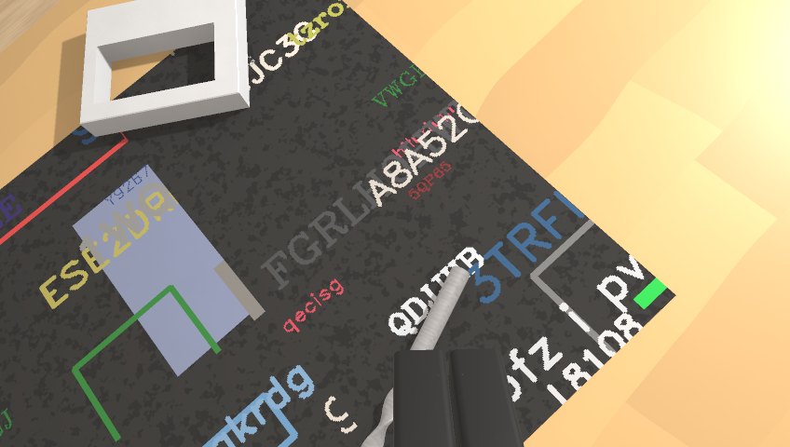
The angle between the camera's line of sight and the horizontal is 68 deg.
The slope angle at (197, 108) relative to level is 90 deg.
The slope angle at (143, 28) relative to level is 0 deg.
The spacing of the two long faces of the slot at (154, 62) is 3.7 centimetres.
